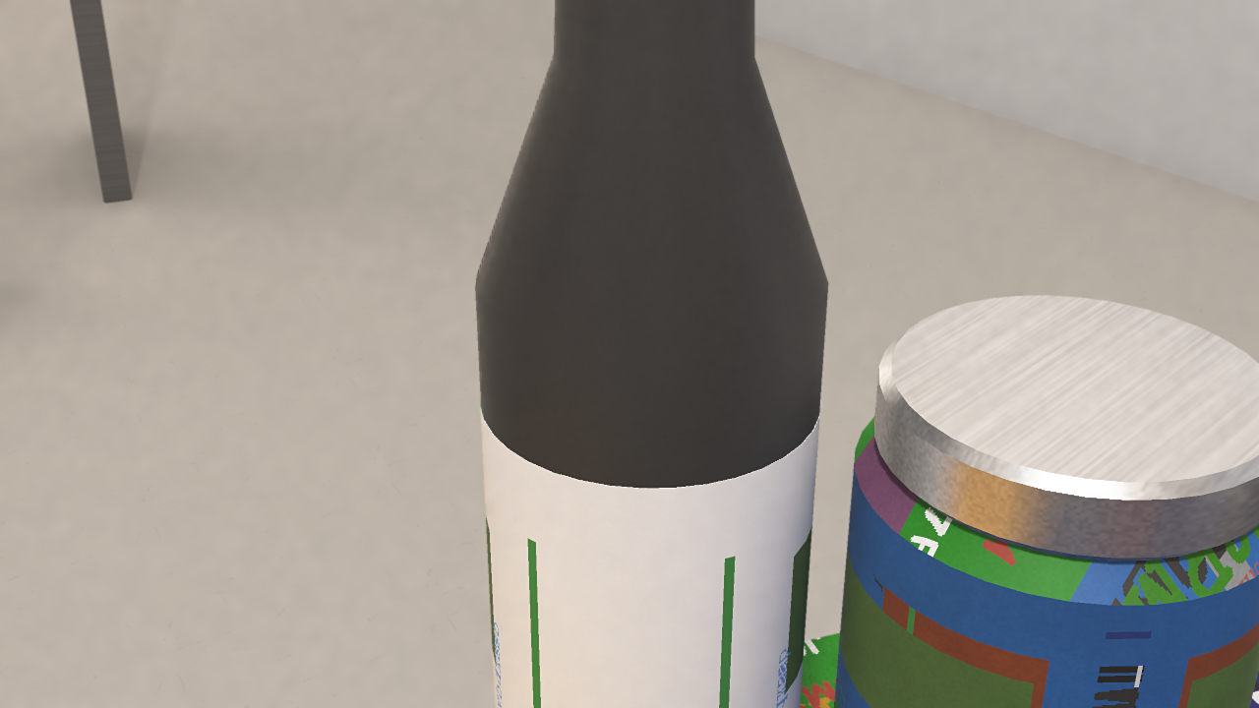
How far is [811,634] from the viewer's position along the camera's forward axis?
5.777 ft

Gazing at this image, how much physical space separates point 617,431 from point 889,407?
0.052 metres

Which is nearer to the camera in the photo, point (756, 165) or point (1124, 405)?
point (756, 165)

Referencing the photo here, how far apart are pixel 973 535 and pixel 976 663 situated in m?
0.022

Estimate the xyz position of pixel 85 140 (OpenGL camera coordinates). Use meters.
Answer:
(-1.096, 0.431, -3.152)

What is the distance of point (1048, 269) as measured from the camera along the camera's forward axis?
8.589 ft

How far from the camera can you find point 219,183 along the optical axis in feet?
9.674

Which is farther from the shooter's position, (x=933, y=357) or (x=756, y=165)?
(x=933, y=357)

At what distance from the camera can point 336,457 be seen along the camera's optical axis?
6.856 feet

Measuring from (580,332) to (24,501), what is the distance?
192.3 cm

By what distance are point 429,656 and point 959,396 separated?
4.985 ft

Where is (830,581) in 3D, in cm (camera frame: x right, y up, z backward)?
(23.8, -26.9, -184.9)

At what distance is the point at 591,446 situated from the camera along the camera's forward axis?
24.9 cm

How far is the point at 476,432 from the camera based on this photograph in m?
2.149

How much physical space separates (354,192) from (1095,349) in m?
2.712

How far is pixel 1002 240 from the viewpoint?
2.725 metres

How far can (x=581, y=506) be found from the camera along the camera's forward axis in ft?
0.838

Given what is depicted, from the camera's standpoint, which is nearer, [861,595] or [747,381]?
[747,381]

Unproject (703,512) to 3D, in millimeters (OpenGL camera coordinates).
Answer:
(12, -26, -255)

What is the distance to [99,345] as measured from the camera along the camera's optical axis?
237.1 centimetres
